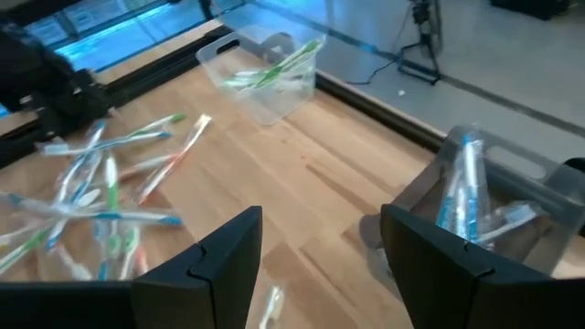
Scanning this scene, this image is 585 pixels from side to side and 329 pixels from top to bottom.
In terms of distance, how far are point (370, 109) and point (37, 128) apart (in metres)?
0.630

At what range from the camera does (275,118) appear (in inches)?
20.03

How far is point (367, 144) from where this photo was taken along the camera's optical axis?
0.444 m

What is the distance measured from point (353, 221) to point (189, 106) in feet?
1.277

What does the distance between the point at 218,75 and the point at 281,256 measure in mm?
414

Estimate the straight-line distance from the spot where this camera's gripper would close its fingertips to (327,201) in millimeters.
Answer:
284

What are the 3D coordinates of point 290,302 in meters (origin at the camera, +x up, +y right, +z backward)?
(-0.148, -0.008, -0.315)

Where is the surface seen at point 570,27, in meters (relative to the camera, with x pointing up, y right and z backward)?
(0.940, 1.882, -2.019)

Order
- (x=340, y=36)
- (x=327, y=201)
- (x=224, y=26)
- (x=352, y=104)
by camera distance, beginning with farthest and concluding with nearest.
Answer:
(x=340, y=36) → (x=224, y=26) → (x=352, y=104) → (x=327, y=201)

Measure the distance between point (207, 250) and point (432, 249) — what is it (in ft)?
0.178

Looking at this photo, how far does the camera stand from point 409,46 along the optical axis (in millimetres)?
2120

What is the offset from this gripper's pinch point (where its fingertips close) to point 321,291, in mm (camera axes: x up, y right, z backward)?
(-120, 14, -208)

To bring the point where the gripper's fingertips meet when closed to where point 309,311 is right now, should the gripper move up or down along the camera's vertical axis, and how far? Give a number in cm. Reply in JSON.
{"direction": "down", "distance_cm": 13.5}

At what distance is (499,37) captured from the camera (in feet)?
6.805

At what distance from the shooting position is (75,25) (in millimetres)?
3017

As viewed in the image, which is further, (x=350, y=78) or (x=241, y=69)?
(x=350, y=78)

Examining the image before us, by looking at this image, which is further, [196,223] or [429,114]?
[429,114]

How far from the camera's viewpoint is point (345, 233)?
35.7cm

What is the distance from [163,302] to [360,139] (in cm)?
43.2

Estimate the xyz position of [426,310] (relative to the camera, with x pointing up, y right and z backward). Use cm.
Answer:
(-3.8, 3.3, -7.5)

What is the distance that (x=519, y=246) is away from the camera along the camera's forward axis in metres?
0.313

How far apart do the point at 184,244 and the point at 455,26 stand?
2.572 metres

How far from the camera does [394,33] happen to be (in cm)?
230.7

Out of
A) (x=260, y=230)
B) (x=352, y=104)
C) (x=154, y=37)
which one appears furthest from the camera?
(x=154, y=37)

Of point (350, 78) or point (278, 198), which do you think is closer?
point (278, 198)

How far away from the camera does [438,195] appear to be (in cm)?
35.9

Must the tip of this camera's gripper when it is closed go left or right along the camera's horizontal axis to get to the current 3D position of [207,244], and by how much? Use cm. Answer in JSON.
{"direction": "left", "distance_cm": 3.3}
